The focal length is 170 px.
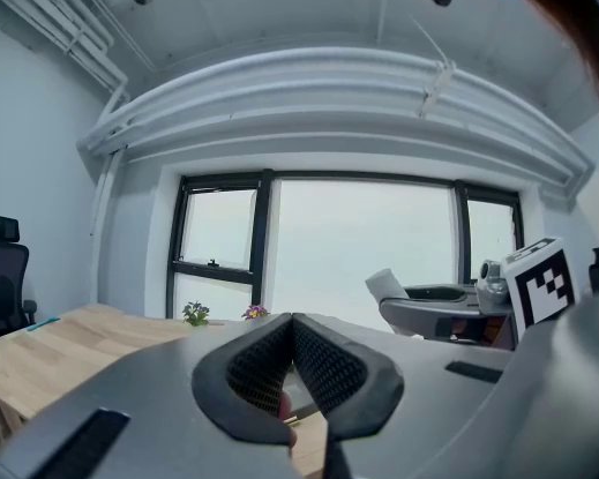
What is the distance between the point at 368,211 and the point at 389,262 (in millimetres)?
420

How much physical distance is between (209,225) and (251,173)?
60.1cm

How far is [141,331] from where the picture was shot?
483 millimetres

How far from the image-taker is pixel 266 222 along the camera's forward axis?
51.69 inches

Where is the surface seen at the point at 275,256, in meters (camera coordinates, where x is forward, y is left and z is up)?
(1.371, 0.192, -0.139)

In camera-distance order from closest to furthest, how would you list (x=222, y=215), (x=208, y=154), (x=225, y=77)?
(x=225, y=77)
(x=208, y=154)
(x=222, y=215)

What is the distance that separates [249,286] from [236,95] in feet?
4.420

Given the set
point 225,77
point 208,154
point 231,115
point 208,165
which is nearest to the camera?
point 225,77

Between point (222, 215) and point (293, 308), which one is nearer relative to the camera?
point (293, 308)

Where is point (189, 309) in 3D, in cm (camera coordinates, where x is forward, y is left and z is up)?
(54.4, 39.5, -26.3)

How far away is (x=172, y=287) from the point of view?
1401 millimetres

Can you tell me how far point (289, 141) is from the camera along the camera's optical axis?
3.578ft

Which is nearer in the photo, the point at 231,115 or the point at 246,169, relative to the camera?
the point at 231,115

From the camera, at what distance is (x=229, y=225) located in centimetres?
142.4

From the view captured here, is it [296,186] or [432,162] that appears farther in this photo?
[296,186]

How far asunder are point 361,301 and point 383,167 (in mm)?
1017

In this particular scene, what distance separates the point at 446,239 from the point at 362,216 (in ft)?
2.430

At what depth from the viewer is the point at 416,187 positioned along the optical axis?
1277 millimetres

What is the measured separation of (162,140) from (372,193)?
1911mm

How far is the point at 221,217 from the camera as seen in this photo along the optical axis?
1.440 m

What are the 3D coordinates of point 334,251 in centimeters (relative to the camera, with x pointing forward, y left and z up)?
(131.8, -26.4, -8.9)

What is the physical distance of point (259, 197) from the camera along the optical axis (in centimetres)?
133.6

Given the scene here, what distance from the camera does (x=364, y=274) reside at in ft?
4.176
